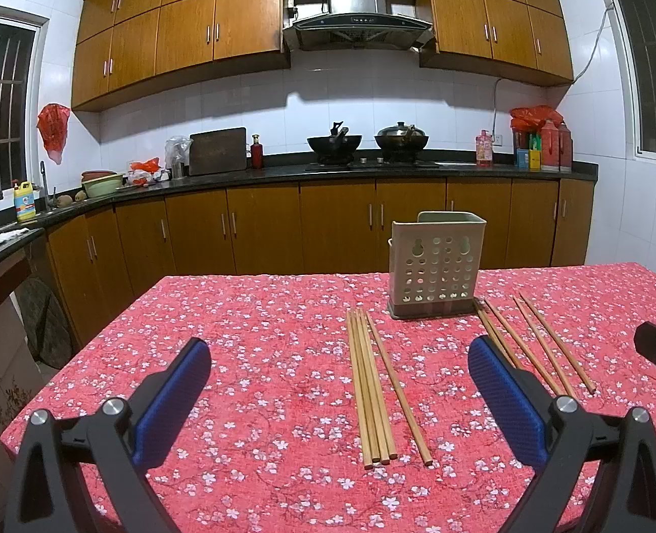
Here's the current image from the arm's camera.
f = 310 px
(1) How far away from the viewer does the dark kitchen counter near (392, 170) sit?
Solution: 5 feet.
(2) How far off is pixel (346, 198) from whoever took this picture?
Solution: 5 feet.
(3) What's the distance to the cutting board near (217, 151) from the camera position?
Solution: 6 feet.
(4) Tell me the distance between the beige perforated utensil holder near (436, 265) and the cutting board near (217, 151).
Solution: 6 feet.
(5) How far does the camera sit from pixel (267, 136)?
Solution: 6 feet.
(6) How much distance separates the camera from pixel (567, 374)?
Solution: 1 foot.
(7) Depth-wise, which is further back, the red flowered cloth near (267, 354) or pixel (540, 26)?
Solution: Pixel (540, 26).
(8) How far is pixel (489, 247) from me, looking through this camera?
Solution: 5 feet.
